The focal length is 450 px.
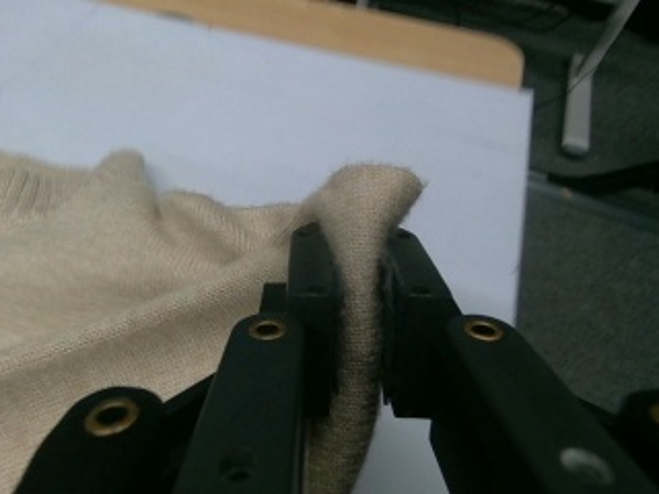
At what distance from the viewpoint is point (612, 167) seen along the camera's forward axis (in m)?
1.248

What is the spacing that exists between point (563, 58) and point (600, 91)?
0.183 m

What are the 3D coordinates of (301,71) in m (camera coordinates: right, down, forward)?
(-0.017, -0.104, 0.264)

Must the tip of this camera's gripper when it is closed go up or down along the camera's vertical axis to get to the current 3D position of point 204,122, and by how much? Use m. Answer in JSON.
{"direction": "up", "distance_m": 0.072}

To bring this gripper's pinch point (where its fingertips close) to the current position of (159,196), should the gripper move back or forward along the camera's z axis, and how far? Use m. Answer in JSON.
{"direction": "forward", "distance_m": 0.092}

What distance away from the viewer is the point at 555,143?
1.284m

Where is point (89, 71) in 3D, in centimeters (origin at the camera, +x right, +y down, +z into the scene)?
(-13.9, -10.2, 25.2)

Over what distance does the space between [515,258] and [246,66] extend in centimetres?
18.5

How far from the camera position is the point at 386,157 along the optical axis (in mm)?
227

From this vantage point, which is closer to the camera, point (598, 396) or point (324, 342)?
point (324, 342)

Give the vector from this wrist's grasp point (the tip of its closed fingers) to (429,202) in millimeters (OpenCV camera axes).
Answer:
(42, -27, 100)

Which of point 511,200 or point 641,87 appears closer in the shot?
point 511,200

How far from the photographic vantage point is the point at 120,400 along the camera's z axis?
60mm

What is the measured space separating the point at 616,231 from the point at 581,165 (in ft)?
0.749

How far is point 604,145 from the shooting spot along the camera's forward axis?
1300mm

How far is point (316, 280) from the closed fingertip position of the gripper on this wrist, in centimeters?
3.1

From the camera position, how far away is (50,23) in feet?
0.909

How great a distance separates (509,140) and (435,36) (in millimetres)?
138

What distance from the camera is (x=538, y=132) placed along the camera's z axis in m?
1.305

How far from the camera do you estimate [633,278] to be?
103.9cm

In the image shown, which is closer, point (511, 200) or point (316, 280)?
point (316, 280)

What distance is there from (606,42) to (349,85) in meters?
1.448

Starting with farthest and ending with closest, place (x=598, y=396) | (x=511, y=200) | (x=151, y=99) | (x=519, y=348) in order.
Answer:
1. (x=598, y=396)
2. (x=151, y=99)
3. (x=511, y=200)
4. (x=519, y=348)

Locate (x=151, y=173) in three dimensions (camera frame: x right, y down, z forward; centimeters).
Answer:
(-8.6, -3.5, 21.2)

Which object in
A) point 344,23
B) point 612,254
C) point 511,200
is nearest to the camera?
point 511,200

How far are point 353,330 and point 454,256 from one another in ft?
0.387

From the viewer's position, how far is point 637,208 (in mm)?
1155
